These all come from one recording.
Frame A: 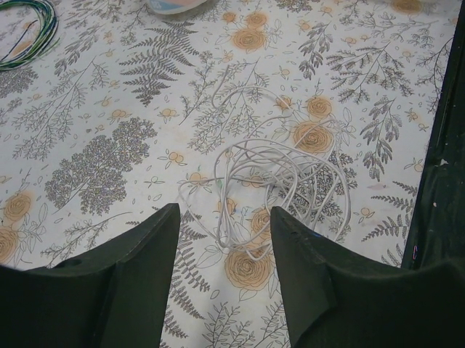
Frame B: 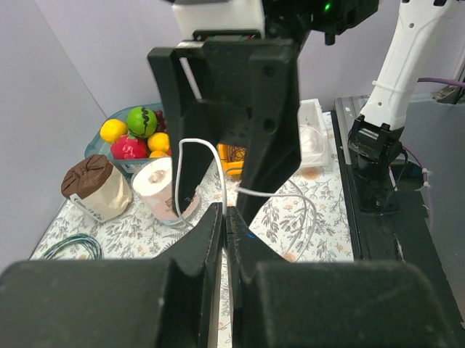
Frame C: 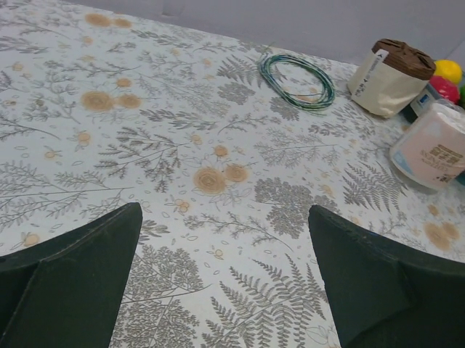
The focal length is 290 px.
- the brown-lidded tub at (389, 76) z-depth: 53 centimetres
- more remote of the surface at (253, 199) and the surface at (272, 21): The surface at (272, 21)
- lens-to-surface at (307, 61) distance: 65 centimetres
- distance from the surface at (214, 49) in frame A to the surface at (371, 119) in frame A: 21 centimetres
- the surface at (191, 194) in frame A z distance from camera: 28 centimetres
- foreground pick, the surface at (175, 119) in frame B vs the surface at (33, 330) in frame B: The surface at (33, 330) in frame B
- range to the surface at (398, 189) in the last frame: 48 centimetres
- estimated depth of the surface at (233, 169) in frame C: 38 centimetres
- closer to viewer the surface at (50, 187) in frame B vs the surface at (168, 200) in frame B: The surface at (168, 200) in frame B
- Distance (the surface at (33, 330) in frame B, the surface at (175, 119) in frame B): 19 centimetres
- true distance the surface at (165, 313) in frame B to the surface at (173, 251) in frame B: 5 centimetres
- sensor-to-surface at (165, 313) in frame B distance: 3 centimetres
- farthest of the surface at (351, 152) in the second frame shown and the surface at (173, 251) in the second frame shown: The surface at (351, 152) in the second frame shown
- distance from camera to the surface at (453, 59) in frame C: 80 centimetres
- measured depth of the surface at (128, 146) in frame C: 35 centimetres
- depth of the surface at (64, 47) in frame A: 40 centimetres
